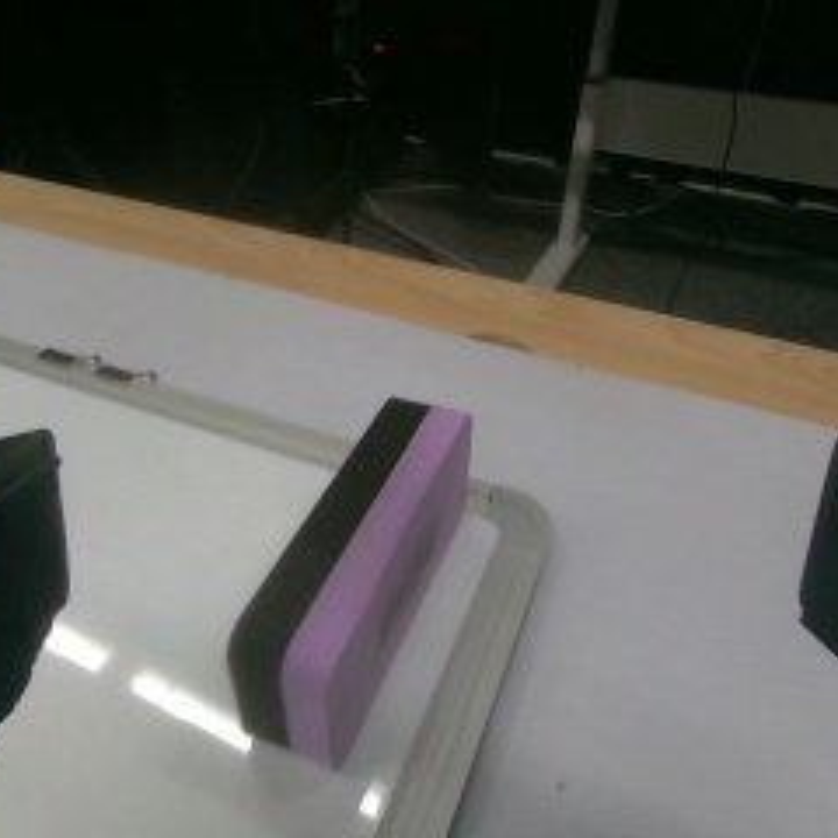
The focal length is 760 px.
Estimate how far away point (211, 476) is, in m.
0.295
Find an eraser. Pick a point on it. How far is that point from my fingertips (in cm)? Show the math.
Where the fingertips would meet: pixel (415, 462), depth ≈ 11.2 cm
Eraser: pixel (326, 616), depth ≈ 18.5 cm
Forward = object depth - fingertip depth = 18.5 - 11.2 = 7.3 cm
Right of the fingertips ≈ -1.6 cm
Down from the fingertips ≈ 4.2 cm
Straight-line distance = sqrt(forward^2 + right^2 + down^2) = sqrt(7.3^2 + (-1.6)^2 + 4.2^2) = 8.6 cm
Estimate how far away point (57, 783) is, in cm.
20.6
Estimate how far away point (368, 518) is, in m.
0.210
